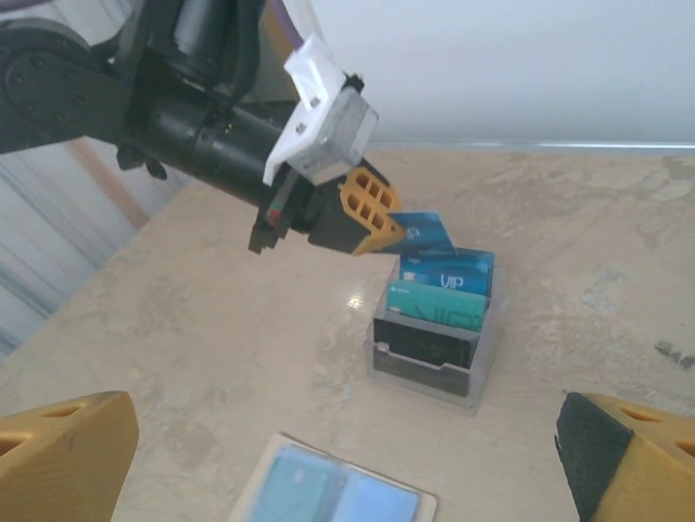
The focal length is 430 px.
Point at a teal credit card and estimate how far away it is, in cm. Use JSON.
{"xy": [447, 307], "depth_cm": 38.3}
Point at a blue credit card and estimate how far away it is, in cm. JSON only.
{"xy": [426, 233], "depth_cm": 32.8}
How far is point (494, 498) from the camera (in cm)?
31.6
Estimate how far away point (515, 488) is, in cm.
31.5
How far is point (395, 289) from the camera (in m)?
0.410
